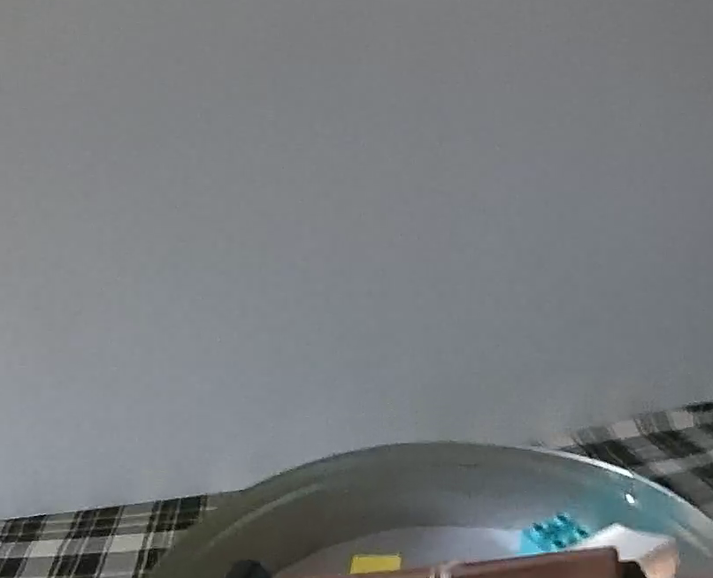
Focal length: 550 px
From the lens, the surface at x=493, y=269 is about 15 in away.
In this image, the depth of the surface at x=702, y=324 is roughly 17 in.
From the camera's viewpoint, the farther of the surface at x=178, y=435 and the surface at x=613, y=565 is the surface at x=178, y=435.
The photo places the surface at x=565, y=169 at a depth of 15 in.
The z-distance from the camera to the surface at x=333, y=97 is 14 in.
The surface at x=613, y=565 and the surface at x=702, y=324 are 18 in apart.
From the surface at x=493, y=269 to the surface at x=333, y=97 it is 7 in.
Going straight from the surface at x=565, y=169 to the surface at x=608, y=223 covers 2 in.
